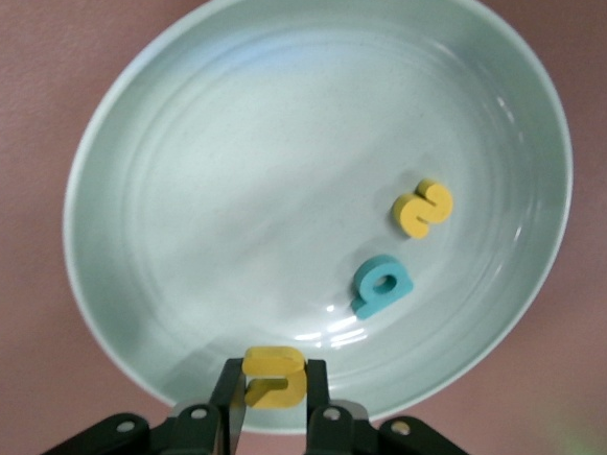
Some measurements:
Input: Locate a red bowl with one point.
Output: I can't spot any red bowl.
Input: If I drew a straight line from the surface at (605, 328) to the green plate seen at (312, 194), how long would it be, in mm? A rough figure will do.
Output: About 215 mm.
